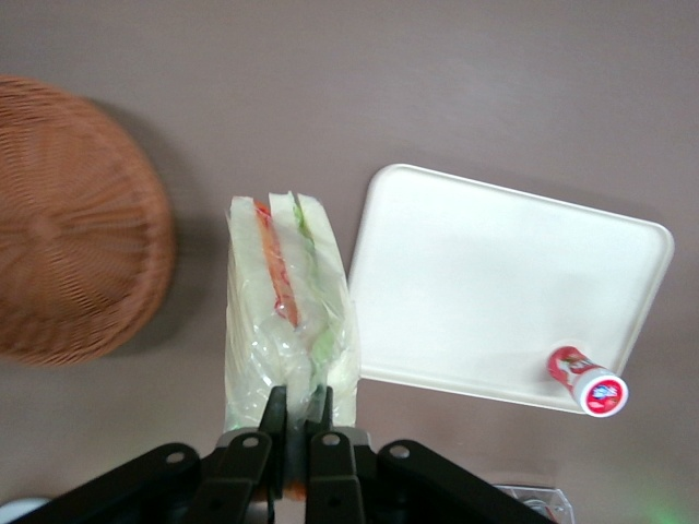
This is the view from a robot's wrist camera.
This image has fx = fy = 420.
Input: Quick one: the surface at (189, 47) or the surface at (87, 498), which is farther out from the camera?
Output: surface at (189, 47)
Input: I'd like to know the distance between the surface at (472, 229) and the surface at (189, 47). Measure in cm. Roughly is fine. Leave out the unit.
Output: 37
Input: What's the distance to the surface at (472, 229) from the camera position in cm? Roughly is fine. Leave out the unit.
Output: 50
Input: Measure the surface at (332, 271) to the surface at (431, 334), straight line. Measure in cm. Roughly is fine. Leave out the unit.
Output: 35
